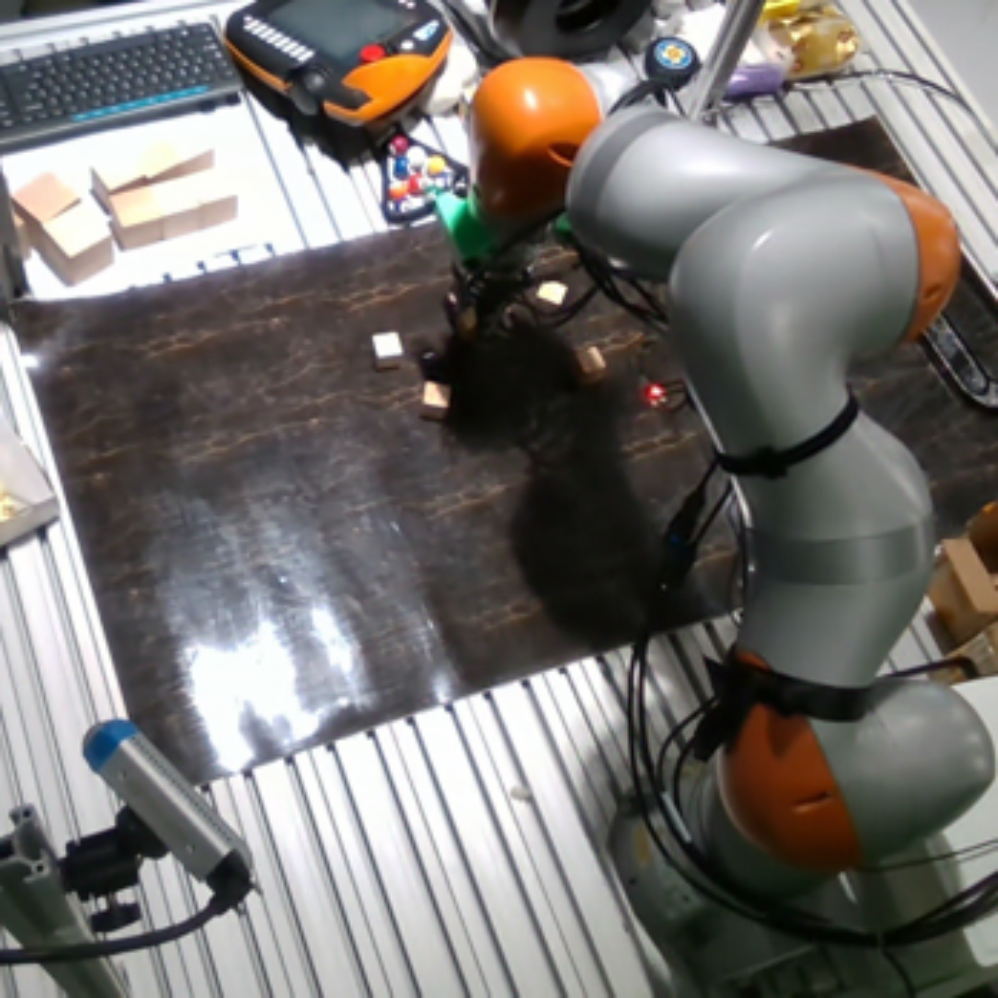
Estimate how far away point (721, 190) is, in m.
1.009
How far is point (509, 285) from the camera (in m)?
1.451
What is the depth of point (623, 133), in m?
1.066
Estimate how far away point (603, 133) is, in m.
1.083
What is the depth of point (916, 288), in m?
0.899
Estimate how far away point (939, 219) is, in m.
0.913
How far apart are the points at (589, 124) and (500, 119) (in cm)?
8.3
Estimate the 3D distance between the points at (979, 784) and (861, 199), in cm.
45.0
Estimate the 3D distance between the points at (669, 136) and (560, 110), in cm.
16.3
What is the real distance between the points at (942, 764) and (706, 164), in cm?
48.9
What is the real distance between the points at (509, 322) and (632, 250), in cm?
42.9
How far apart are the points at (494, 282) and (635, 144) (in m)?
0.402
